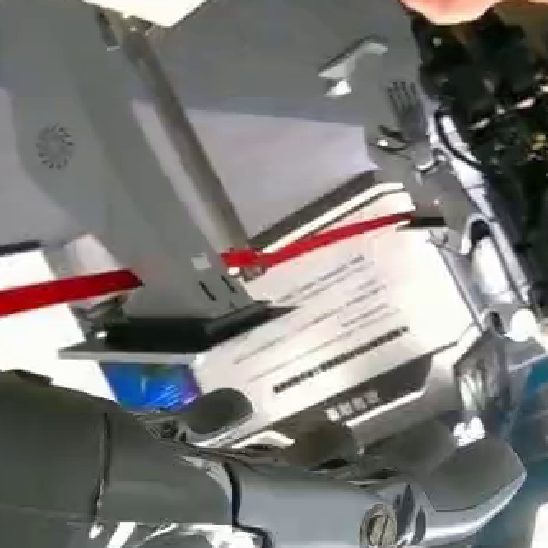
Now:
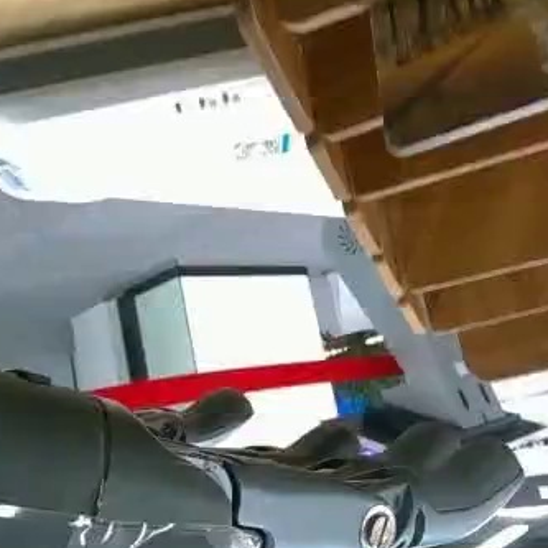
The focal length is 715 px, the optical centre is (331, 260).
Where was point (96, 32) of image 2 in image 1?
out of view
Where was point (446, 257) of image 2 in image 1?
out of view
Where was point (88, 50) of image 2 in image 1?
out of view
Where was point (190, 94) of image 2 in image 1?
out of view
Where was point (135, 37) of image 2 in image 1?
out of view
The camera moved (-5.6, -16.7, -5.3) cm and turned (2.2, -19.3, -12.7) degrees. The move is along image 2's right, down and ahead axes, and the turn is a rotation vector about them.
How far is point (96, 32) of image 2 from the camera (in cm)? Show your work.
Match in image 1: out of view, so can't triangulate
Depth: about 23.4 cm
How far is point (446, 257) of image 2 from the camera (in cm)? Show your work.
Match in image 1: out of view, so can't triangulate
Depth: about 21.4 cm
